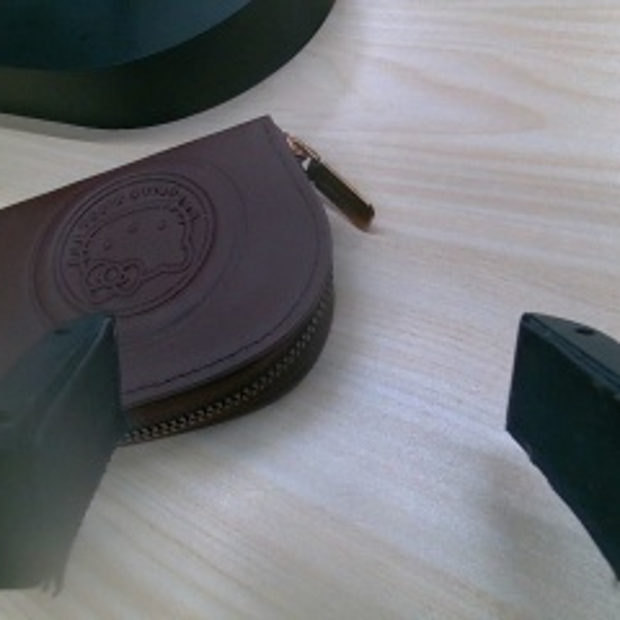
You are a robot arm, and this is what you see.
Does dragging the round embossed stamp leftward take it away from the middle of the image?
A. yes
B. no
A. yes

Seen through the front of a slide of this image, which side holds the round embossed stamp, right or left?
A. right
B. left
B. left

Turning the photo upside down by flipping it top to bottom, on which side would the brown pouch appear, right or left?
A. left
B. right
A. left

